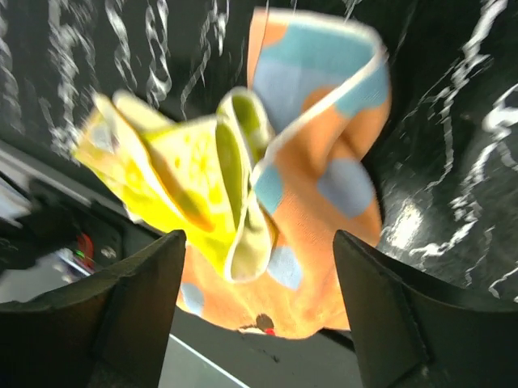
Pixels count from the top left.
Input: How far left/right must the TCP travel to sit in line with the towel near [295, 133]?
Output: For the towel near [295, 133]: 25 millimeters right.
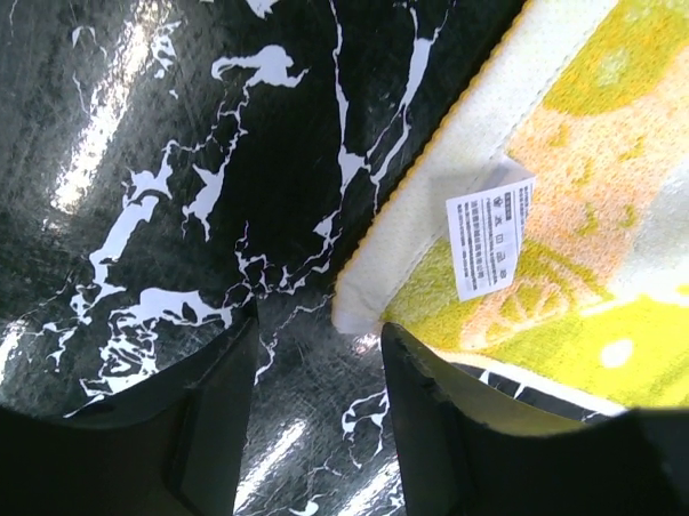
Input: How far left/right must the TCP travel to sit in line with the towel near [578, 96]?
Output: For the towel near [578, 96]: 75 millimeters right.
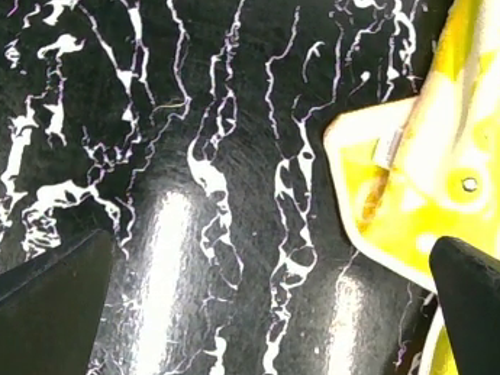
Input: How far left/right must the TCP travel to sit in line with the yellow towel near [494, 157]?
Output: For the yellow towel near [494, 157]: 139 millimeters right.
